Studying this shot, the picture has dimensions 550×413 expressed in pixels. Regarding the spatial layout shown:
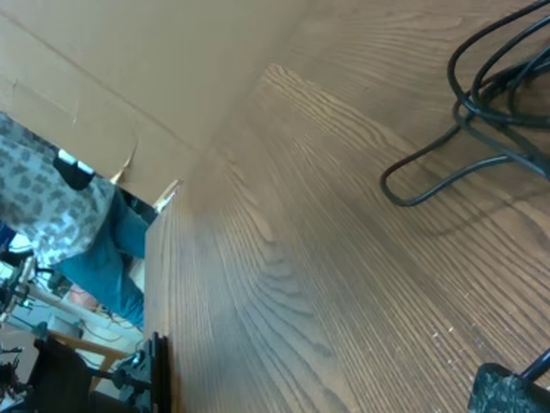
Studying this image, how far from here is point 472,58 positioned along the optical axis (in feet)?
1.379

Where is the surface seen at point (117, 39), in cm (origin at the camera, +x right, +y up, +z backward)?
(-28.2, 29.8, -83.6)

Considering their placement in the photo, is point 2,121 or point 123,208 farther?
point 123,208

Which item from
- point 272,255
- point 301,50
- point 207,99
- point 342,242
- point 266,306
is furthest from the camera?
point 207,99

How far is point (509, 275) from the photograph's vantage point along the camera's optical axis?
0.931 ft

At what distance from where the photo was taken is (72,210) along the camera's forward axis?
1632 mm

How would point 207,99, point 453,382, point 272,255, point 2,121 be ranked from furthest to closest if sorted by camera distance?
1. point 2,121
2. point 207,99
3. point 272,255
4. point 453,382

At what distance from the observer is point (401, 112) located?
462 millimetres

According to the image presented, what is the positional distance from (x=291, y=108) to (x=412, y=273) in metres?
0.413

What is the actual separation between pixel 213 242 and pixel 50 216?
116.2 centimetres

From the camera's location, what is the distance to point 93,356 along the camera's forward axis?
7.634 ft

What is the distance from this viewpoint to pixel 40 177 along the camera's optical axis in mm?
1559

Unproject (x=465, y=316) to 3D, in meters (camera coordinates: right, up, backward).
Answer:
(0.112, -0.065, -0.292)

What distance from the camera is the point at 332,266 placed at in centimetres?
42.1

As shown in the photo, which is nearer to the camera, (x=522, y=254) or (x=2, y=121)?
(x=522, y=254)

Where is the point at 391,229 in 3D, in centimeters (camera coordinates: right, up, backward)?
(9.1, -1.8, -38.5)

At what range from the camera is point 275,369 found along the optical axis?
15.93 inches

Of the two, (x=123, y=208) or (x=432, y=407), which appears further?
(x=123, y=208)

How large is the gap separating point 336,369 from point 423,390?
7.7 cm

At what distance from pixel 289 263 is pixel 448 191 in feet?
0.575

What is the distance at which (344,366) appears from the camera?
345 millimetres

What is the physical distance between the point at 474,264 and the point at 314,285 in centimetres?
15.1

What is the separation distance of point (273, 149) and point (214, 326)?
10.29 inches
